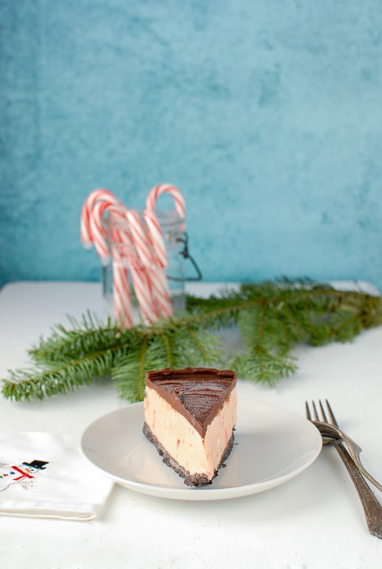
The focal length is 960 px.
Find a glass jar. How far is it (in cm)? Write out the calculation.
Location: (128, 250)
Edge pixels: (102, 295), (184, 231)
Apparent size = sqrt((184 - 102)**2 + (295 - 231)**2) = 104 px
Real size ~ 12.2 cm
Depth = focal length * real size / apparent size = 960 * 12.2 / 104 = 112.6 cm
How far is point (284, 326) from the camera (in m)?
1.122
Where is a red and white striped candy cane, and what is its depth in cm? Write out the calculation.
Location: (150, 265)
Edge pixels: (131, 210), (168, 316)
Apparent size = sqrt((168 - 131)**2 + (316 - 210)**2) = 112 px
Real size ~ 12.8 cm
Depth = focal length * real size / apparent size = 960 * 12.8 / 112 = 109.7 cm
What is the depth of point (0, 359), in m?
1.065
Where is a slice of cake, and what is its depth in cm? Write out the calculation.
Location: (191, 419)
Edge pixels: (185, 368), (200, 485)
Apparent size = sqrt((200 - 185)**2 + (485 - 368)**2) = 118 px
Real size ~ 9.9 cm
Depth = focal length * real size / apparent size = 960 * 9.9 / 118 = 80.5 cm
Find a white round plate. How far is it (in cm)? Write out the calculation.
Location: (246, 463)
Edge pixels: (83, 455), (320, 449)
Apparent size = sqrt((320 - 83)**2 + (455 - 449)**2) = 237 px
Real size ~ 20.1 cm
Depth = focal length * real size / apparent size = 960 * 20.1 / 237 = 81.4 cm
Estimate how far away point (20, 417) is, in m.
0.917
